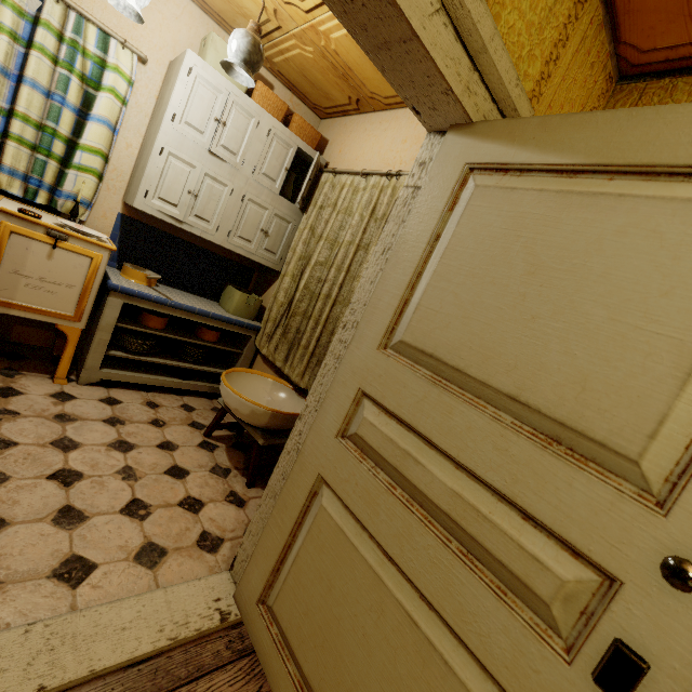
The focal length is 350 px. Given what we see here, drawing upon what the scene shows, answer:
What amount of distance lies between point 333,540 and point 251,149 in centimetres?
286

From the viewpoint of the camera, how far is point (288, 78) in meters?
3.05

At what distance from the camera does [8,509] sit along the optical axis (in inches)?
57.9

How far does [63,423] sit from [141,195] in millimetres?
1612

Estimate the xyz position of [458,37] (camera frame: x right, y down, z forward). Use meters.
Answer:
(0.33, -0.89, 1.00)

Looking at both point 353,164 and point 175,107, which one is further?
point 353,164

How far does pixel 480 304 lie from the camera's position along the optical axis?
101 cm

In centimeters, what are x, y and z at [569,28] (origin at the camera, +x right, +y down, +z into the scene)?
(86, -122, 133)

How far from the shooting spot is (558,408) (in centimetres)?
82

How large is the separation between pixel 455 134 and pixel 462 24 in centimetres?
29

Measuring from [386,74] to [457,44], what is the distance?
23cm

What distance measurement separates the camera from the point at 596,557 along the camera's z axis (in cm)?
72

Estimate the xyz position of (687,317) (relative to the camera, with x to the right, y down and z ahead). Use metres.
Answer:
(0.69, -0.06, 0.70)

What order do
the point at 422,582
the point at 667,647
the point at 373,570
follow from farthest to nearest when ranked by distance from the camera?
1. the point at 373,570
2. the point at 422,582
3. the point at 667,647

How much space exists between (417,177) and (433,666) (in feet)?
5.03

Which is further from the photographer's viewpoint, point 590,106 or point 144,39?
point 144,39

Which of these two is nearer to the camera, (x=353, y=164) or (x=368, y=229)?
(x=368, y=229)

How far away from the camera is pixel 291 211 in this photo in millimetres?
3203

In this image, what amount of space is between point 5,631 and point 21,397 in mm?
1559

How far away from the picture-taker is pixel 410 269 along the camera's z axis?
1.22 m

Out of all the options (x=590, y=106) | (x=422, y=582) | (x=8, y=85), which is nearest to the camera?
(x=422, y=582)

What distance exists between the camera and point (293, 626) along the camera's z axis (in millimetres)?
1236

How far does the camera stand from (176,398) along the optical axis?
3006 mm
